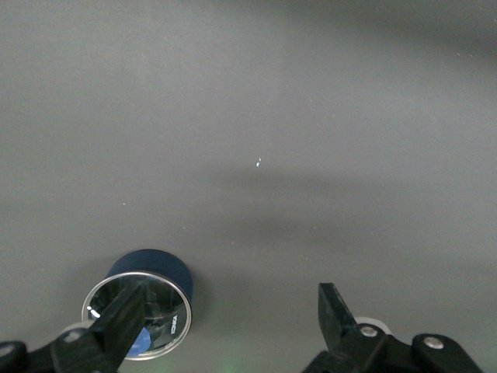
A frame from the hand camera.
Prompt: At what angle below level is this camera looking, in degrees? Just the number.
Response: 73

